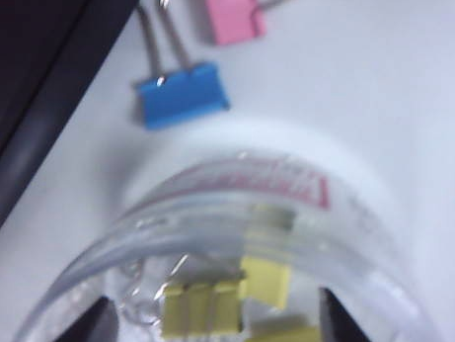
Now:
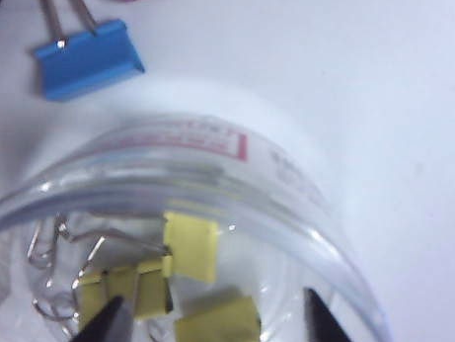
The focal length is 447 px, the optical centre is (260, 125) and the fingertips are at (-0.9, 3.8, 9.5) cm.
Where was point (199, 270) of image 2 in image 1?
[271, 296]
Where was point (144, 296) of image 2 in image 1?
[219, 313]
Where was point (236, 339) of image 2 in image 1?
out of view
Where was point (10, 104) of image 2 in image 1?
[113, 131]
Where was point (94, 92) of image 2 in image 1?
[186, 124]
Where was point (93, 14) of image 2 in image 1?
[190, 56]
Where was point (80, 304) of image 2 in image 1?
[161, 313]
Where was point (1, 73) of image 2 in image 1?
[108, 103]
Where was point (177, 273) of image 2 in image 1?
[250, 296]
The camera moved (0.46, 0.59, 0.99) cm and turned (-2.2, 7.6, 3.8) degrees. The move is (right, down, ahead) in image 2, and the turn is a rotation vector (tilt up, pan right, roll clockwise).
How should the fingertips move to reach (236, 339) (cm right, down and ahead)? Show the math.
Same point in image 1: out of view, so can't triangulate
Depth by eye ~ 13.3 cm
Right of the camera = (x - centre x) * depth / focal length = (236 - 260) * 13.3 / 447 = -0.7 cm
Down from the camera = (y - centre y) * depth / focal length = (339 - 125) * 13.3 / 447 = 6.4 cm
From the fingertips = (right, down, depth) - fingertips = (-0.7, 6.4, 13.3) - (-0.9, 3.8, 9.5) = (0.2, 2.6, 3.8) cm
Between the fingers? no
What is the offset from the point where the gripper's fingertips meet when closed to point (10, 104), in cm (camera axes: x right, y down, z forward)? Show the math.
Same point in image 1: (113, 131)
Lens distortion: small
With the camera's turn undone = (113, 131) rotated by (2.2, -7.6, -3.8) degrees = (44, 126)
Parallax in x = 44 - 10 = 34 px
Pixels from centre = 44 - 260 = -216 px
Depth = (focal length * move right - pixels from centre * move ahead) / parallax = (447 * 0.46 - (-216) * 0.99) / 34 = (205.62 - (-213.84)) / 34 = 419.46 / 34 = 12.3 cm
Right of the camera = (x - centre x) * depth / focal length = (10 - 260) * 12.3 / 447 = -6.9 cm
Down from the camera = (y - centre y) * depth / focal length = (104 - 125) * 12.3 / 447 = -0.6 cm
From the fingertips = (right, down, depth) - fingertips = (-6.9, -0.6, 12.3) - (-0.9, 3.8, 9.5) = (-6.0, -4.4, 2.8) cm
Between the fingers? no
